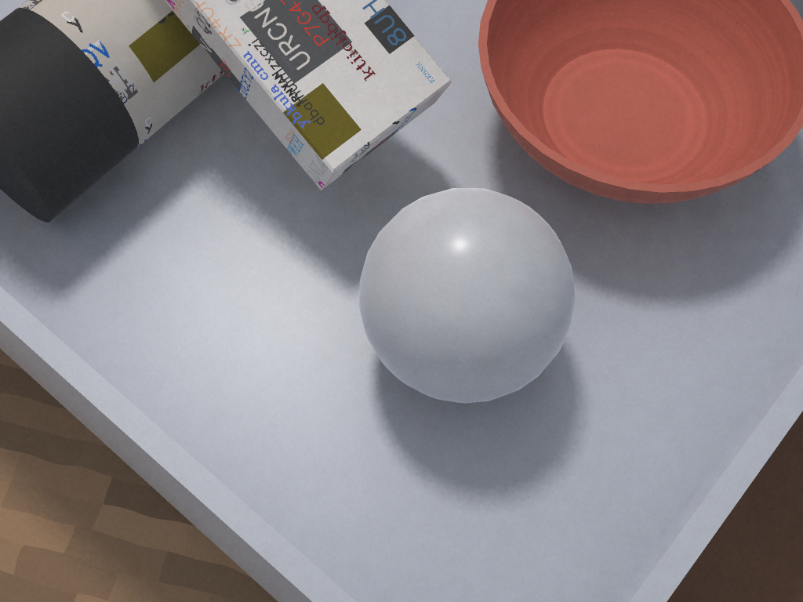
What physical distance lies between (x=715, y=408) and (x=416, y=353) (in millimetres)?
111

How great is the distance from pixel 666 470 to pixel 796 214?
11.3cm

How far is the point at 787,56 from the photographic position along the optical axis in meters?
0.365

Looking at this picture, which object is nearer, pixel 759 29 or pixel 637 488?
pixel 637 488

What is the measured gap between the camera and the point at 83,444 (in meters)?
0.334

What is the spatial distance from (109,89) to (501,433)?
0.170 meters

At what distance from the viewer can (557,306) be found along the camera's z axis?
11.74 inches

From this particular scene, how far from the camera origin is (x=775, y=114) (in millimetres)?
361

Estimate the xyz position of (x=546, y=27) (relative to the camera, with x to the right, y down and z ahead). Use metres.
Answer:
(0.055, -0.104, 0.391)

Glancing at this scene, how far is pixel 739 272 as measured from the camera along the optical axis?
1.190ft

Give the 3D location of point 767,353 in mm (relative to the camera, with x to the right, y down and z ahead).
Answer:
(124, 18, 349)

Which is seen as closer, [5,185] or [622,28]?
[5,185]

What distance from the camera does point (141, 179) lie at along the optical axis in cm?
37.6

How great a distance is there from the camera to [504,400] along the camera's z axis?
1.116ft

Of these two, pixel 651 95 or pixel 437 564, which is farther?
pixel 651 95

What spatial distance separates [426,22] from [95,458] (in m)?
0.211

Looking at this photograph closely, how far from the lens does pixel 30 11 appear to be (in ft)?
1.100
